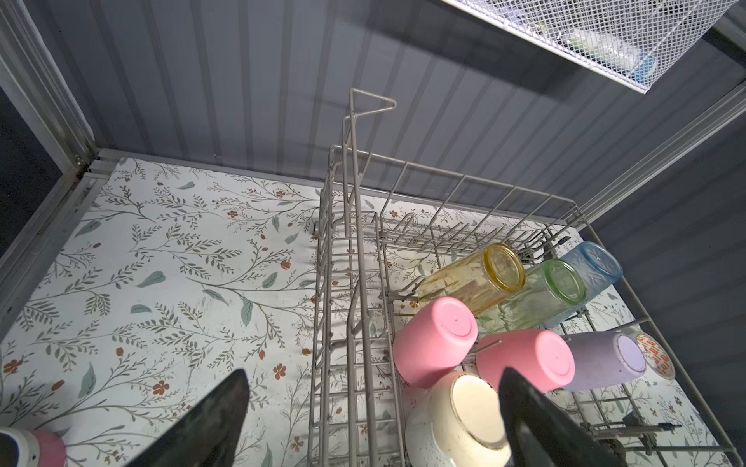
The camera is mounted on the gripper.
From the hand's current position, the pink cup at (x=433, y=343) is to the right.
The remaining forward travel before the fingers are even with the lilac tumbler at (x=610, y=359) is 18.0 centimeters.
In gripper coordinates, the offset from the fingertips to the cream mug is 7.9 centimeters right, 18.1 centimeters down and 8.0 centimeters forward.
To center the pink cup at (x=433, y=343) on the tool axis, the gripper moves 7.0 centimeters right and 14.5 centimeters down.
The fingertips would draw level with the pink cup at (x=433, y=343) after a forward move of 14.8 centimeters.
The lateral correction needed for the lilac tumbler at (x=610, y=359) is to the right.
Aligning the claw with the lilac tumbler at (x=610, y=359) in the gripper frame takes 32.5 centimeters right and 21.3 centimeters down.
